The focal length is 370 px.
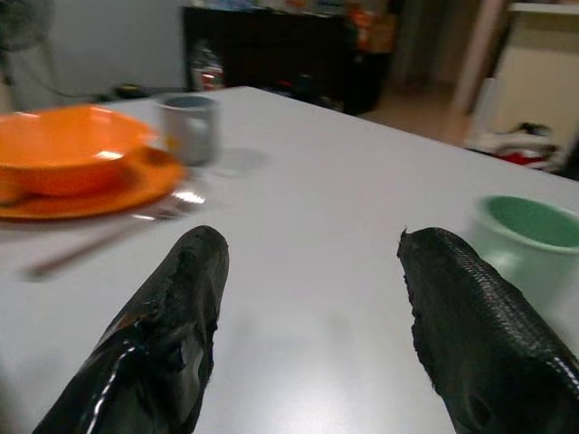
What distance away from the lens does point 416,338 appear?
0.089 m

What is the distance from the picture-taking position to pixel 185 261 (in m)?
0.076

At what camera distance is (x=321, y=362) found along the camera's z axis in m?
0.257

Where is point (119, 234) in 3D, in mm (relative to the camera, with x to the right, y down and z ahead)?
(-169, 22, 365)

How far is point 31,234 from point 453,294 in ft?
1.342

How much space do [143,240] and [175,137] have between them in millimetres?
184

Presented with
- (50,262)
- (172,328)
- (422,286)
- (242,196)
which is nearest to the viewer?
(172,328)

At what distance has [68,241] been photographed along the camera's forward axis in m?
0.351

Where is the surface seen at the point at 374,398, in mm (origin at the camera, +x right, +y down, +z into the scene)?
(55, 119, 235)

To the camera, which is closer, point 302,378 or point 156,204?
point 302,378

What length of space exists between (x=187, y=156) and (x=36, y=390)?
1.106 ft

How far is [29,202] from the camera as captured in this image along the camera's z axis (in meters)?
0.383

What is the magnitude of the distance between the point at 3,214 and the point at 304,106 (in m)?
0.667

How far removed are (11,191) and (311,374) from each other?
1.242 ft

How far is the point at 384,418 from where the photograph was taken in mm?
224

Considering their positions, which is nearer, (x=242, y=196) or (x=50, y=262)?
(x=50, y=262)

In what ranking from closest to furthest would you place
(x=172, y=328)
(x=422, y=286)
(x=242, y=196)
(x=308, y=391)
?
(x=172, y=328) < (x=422, y=286) < (x=308, y=391) < (x=242, y=196)

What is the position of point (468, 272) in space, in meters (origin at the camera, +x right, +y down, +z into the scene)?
(0.035, 0.012, 0.071)

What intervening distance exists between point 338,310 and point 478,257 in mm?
234

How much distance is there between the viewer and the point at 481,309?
6.4cm

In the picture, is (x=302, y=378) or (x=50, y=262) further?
(x=50, y=262)

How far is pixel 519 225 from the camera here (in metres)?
0.312

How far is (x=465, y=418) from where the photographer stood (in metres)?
0.068
